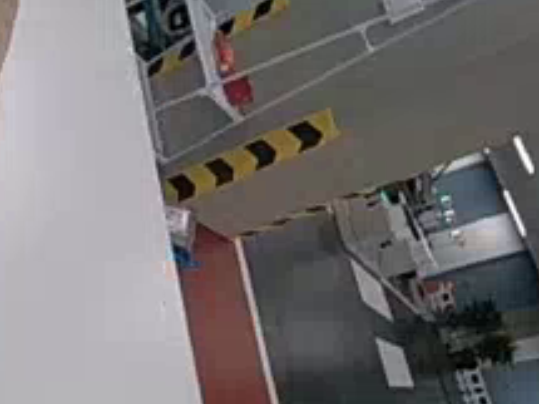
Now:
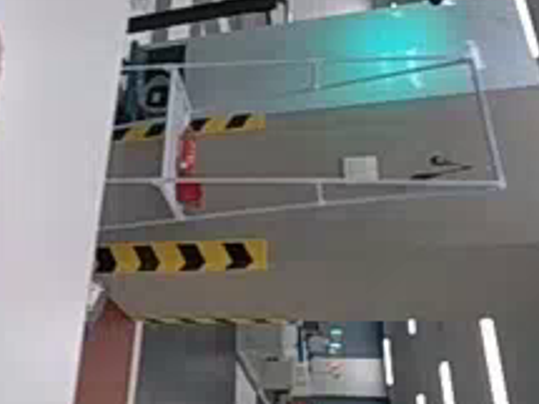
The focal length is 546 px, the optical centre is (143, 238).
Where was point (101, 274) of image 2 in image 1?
[183, 202]
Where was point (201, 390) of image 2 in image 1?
[322, 291]
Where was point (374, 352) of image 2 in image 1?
[496, 208]
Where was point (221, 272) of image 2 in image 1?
[295, 156]
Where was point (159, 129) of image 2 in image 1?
[190, 47]
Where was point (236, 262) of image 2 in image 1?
[307, 141]
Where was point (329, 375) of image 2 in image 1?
[454, 245]
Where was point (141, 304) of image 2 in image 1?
[232, 220]
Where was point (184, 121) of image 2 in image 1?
[211, 27]
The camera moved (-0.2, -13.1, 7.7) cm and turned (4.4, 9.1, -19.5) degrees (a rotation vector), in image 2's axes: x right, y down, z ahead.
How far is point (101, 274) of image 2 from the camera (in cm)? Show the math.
Match in image 1: (183, 202)
Lens distortion: small
Corrected for the turn = (183, 202) rotated by (-4.4, -9.1, 19.5) degrees = (100, 244)
Parallax in y = 244 - 274 = -30 px
Pixels from centre = 244 - 238 = 6 px
Depth = (focal length · move down - pixels from centre · move ahead) / parallax = (546 · (-13.1) - 6 · 7.7) / (-30) = (-7152.6 - 46.2) / (-30) = -7198.8 / (-30) = 240.0 cm
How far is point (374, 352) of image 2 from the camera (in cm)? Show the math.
Match in image 1: (496, 208)
Lens distortion: small
Corrected for the turn = (496, 208) rotated by (-4.4, -9.1, 19.5) degrees = (371, 347)
Parallax in y = 347 - 352 = -5 px, too small to triangulate
Depth by eye ≈ 1275.8 cm
